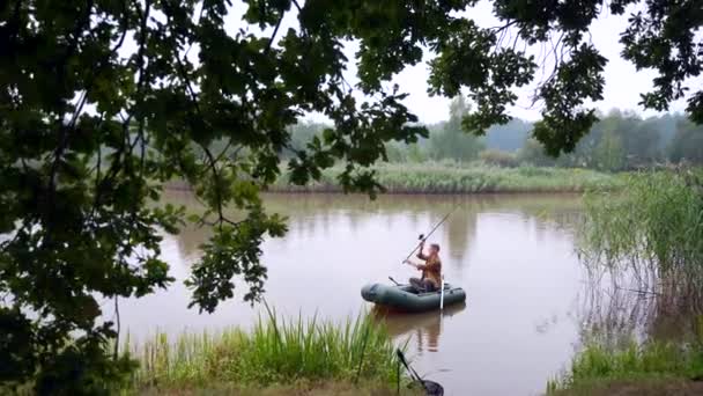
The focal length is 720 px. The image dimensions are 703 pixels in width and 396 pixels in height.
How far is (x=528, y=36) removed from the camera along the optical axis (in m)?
4.30

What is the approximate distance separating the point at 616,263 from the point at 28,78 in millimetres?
7354

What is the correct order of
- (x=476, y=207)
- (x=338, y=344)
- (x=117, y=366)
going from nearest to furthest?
(x=117, y=366)
(x=338, y=344)
(x=476, y=207)

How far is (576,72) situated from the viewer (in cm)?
400

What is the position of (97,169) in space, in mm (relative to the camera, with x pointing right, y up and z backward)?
(-654, 73, -1849)

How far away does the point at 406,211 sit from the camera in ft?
55.5

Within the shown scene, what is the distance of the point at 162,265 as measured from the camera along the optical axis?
83.9 inches

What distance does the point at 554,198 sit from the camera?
2094 centimetres

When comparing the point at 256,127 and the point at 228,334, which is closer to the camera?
the point at 256,127

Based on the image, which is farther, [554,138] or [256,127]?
[554,138]

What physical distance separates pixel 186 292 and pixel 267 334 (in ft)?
12.3

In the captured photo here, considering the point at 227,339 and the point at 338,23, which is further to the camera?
the point at 227,339

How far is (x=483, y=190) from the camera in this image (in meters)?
21.2

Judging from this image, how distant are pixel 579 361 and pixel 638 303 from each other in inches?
112

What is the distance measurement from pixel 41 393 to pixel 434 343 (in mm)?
6084

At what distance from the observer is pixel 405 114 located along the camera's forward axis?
1.76 m

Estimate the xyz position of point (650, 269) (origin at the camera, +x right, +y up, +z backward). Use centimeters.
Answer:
(300, -71, -721)

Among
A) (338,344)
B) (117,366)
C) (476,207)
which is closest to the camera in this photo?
(117,366)

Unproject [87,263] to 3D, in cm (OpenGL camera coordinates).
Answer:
(-58, -14, -158)

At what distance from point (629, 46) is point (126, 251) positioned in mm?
3688

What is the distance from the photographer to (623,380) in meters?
4.14

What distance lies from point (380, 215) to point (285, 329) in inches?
441

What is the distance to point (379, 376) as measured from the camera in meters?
4.56
